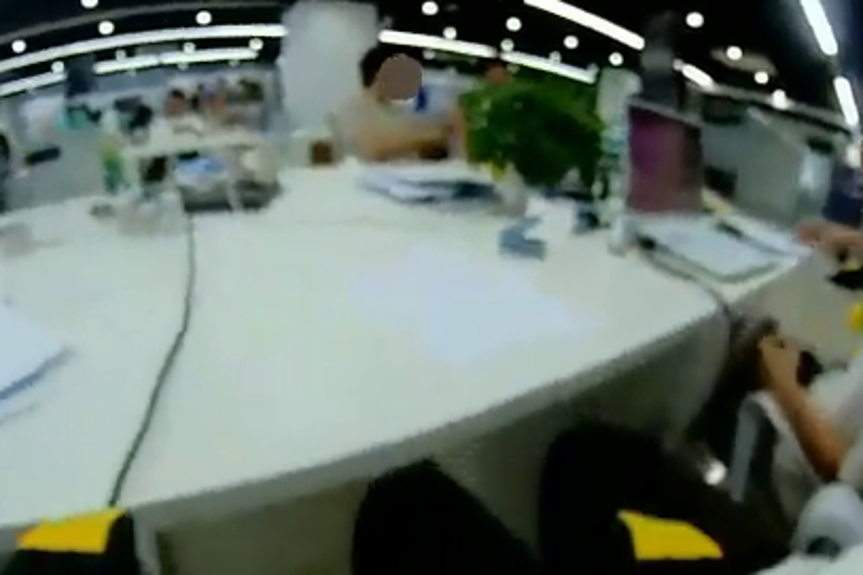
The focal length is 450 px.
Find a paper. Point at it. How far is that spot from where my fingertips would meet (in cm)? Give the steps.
Where the fingertips would meet: at (379, 486), depth ≈ 12.4 cm
Paper: at (469, 308), depth ≈ 46.1 cm
Forward = object depth - fingertip depth = 46.1 - 12.4 = 33.7 cm
Right of the fingertips ≈ 8.7 cm
Down from the fingertips ≈ -5.4 cm
Distance = √(forward² + right² + down²) = √(33.7² + 8.7² + (-5.4)²) = 35.2 cm
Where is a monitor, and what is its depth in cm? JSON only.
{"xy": [664, 136], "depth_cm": 77.1}
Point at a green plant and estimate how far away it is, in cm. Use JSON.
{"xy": [537, 126], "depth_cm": 76.2}
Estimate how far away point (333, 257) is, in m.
0.588
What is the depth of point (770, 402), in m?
0.533
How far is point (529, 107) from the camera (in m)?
0.774
